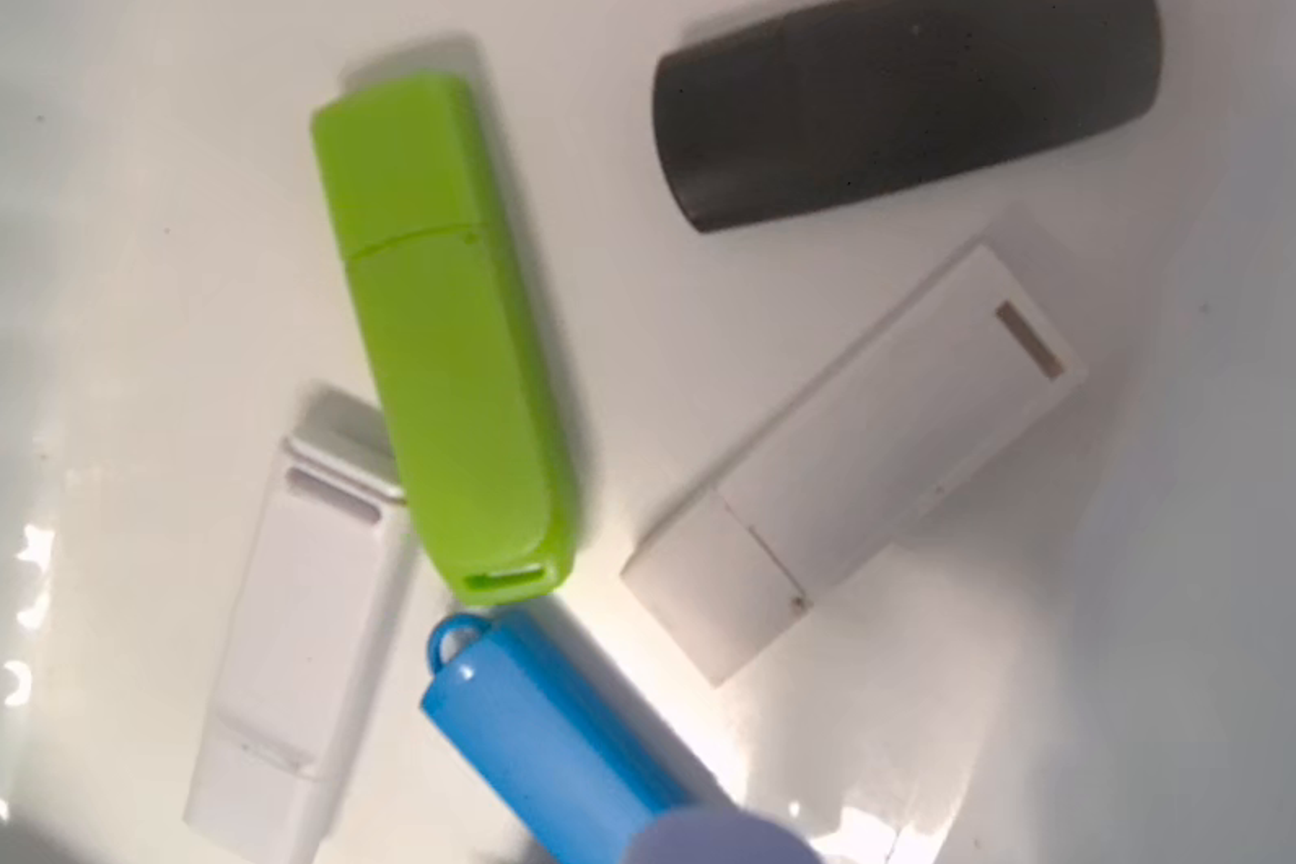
The z-distance from the camera to the white usb flash drive at x=954, y=376 is 125 mm.
The width of the white usb flash drive at x=954, y=376 is 19 mm.
The length of the white usb flash drive at x=954, y=376 is about 57 mm.
